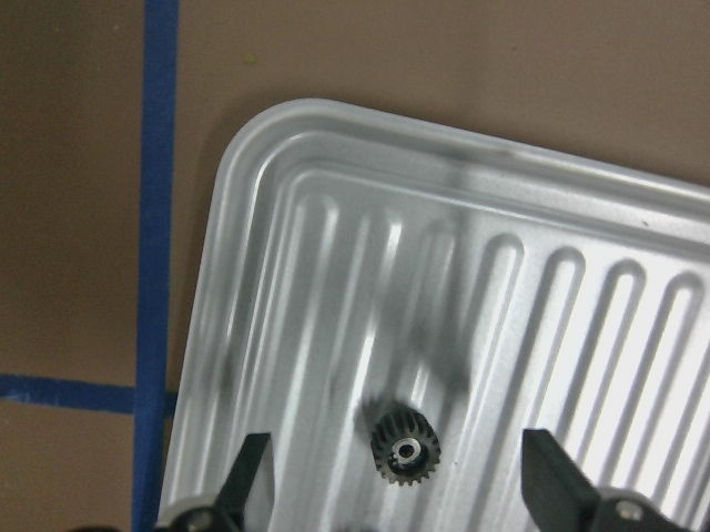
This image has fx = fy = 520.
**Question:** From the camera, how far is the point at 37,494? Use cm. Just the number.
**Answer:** 17.8

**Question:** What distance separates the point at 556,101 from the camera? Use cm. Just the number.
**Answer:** 15.7

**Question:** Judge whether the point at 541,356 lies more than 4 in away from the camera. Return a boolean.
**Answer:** true

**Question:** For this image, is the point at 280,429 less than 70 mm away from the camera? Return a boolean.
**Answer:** false

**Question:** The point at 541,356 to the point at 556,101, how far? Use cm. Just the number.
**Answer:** 8.1

